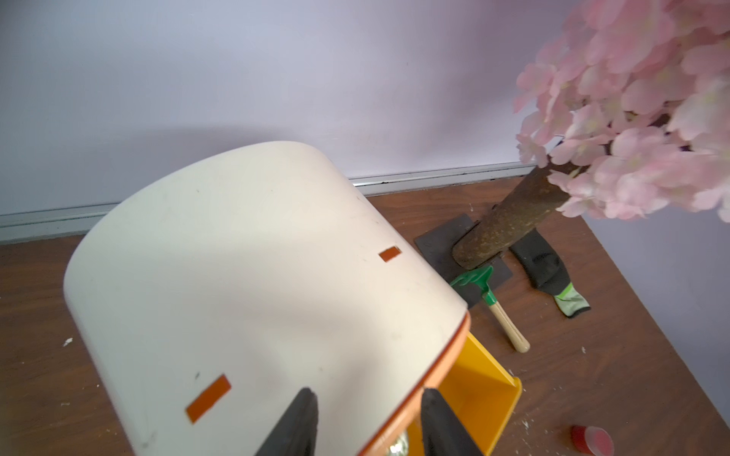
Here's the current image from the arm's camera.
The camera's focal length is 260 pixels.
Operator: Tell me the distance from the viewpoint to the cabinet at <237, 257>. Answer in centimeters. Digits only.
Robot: 13.9
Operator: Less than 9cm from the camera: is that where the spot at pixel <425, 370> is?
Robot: No.
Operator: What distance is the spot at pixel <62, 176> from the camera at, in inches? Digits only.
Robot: 12.0
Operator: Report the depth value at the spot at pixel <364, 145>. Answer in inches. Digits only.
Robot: 16.4
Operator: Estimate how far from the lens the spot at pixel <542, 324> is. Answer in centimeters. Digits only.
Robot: 46.2
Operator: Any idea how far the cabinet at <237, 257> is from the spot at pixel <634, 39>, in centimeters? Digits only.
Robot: 25.5
